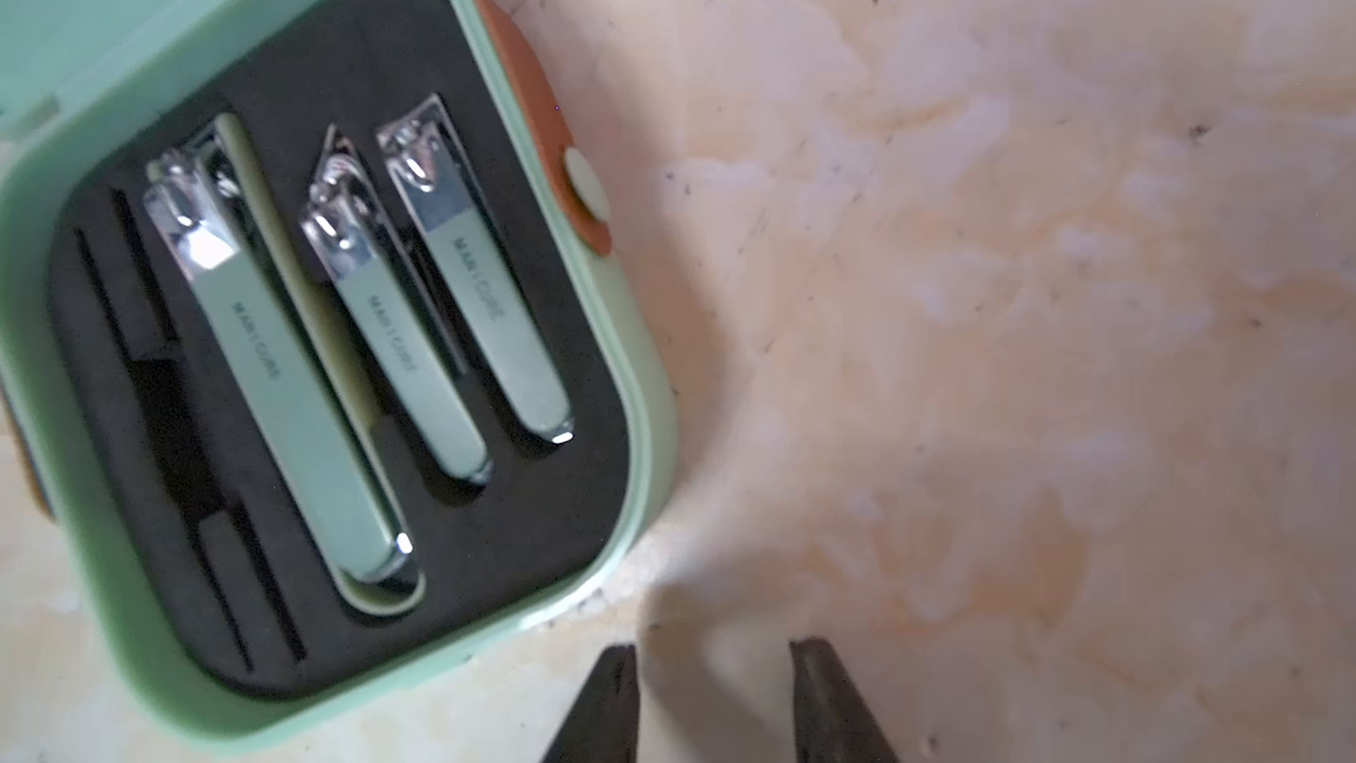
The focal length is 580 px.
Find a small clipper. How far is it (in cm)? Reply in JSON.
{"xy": [418, 142], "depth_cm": 9.4}
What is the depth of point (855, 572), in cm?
10.0
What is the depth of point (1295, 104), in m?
0.09
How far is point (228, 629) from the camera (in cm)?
10.5
